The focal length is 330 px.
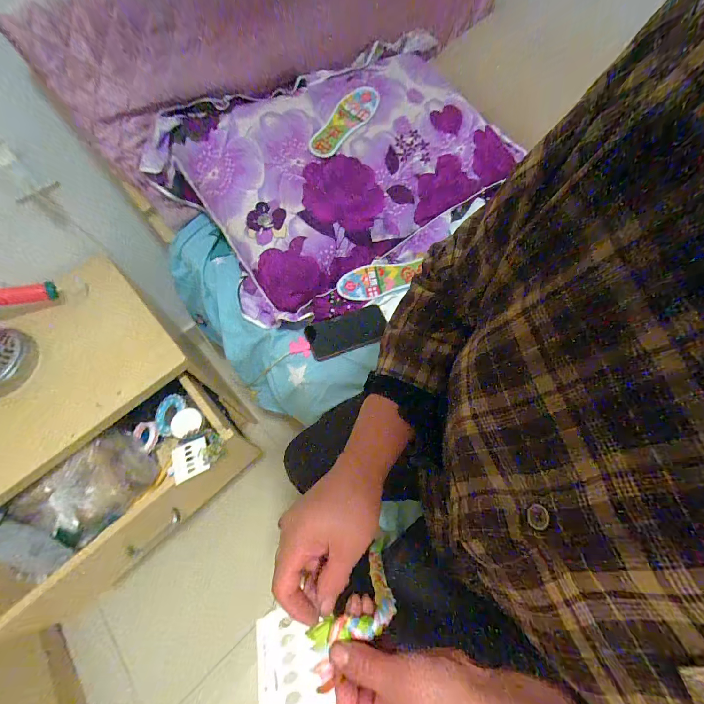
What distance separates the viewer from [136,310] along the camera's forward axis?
0.782 meters

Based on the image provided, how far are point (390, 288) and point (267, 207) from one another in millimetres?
282

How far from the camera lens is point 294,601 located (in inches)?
9.76

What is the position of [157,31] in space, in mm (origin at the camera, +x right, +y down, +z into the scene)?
(-322, -529, 545)

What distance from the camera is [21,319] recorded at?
2.159ft

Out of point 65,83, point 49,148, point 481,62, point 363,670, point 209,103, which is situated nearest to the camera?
point 363,670

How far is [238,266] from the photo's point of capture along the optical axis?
65.1cm

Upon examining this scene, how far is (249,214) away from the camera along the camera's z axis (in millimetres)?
617

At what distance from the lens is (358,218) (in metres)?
0.662

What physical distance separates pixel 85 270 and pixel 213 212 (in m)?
0.317

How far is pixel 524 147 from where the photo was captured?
2.588 feet

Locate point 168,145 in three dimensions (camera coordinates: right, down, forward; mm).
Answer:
(-345, -387, 618)

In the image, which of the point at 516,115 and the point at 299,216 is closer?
the point at 299,216

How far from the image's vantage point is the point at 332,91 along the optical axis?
2.475 feet

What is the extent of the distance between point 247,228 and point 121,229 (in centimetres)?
30.0

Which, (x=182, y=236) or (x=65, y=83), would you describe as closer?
(x=65, y=83)

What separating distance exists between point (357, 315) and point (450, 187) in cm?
37.2

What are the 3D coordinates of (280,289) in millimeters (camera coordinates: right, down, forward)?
(-137, -121, 635)

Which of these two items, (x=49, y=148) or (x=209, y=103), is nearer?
(x=49, y=148)

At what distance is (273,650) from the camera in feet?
0.846

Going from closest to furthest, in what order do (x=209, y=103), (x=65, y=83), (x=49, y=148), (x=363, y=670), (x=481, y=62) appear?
(x=363, y=670) < (x=65, y=83) < (x=49, y=148) < (x=209, y=103) < (x=481, y=62)

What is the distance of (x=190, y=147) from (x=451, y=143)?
1.781 ft

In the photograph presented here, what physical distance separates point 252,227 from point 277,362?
257 millimetres
